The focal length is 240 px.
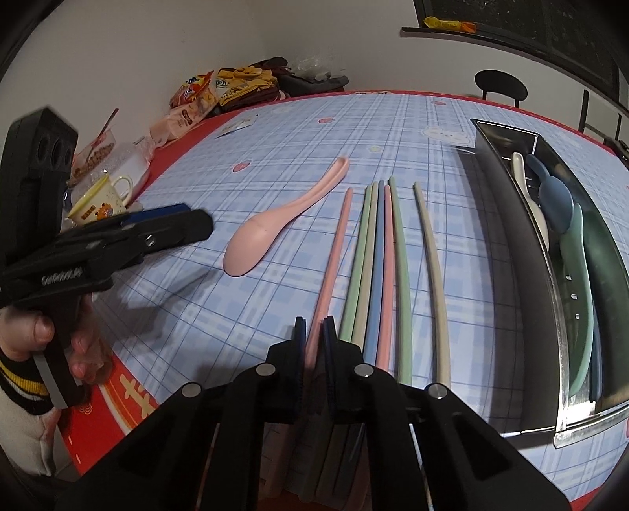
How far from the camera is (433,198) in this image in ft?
0.583

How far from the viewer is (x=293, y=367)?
81 mm

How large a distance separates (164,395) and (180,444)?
0.369ft

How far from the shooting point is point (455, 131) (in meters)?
0.251

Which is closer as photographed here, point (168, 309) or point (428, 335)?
point (428, 335)

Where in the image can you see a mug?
[103,198]

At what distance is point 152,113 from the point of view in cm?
58.0

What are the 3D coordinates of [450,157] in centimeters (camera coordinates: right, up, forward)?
(14.7, 11.2, 21.2)

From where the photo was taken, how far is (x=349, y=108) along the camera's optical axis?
368mm

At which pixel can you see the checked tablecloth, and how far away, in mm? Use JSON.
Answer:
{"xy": [299, 129], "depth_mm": 341}

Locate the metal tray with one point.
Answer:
(550, 299)

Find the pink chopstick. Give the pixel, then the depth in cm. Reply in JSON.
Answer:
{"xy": [334, 251], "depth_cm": 16.4}

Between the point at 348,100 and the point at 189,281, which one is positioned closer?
the point at 189,281

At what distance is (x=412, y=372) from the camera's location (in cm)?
10.5

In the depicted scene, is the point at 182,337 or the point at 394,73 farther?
the point at 394,73

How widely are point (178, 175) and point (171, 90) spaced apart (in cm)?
60.5

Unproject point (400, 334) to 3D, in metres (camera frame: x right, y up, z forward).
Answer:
(0.045, -0.038, 0.115)

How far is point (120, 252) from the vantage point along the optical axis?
82mm

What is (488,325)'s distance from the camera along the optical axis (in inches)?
4.19

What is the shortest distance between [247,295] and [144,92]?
2.856 ft

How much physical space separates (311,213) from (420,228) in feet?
0.290
